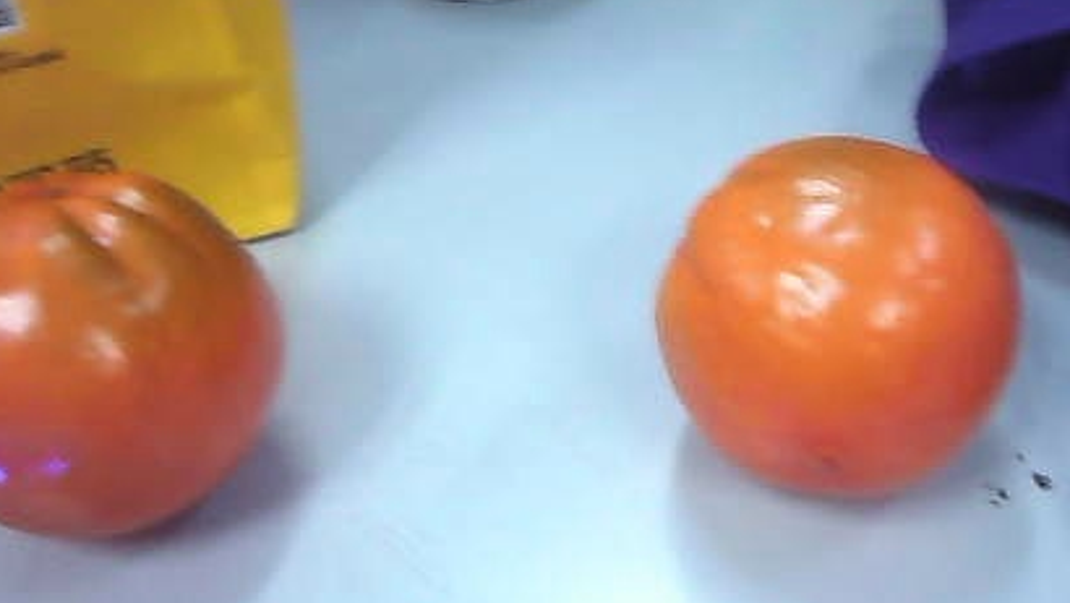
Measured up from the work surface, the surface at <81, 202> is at 7.5 centimeters.
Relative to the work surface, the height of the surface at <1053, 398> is 0.0 centimeters.
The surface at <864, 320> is 6.2 centimeters above the work surface.
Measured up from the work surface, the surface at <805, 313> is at 6.1 centimeters.
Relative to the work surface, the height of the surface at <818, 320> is 6.1 centimeters.
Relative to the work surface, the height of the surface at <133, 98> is 5.7 centimeters.
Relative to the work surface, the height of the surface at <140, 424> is 4.6 centimeters.
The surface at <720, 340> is 5.2 centimeters above the work surface.
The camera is 21.1 centimeters above the work surface.
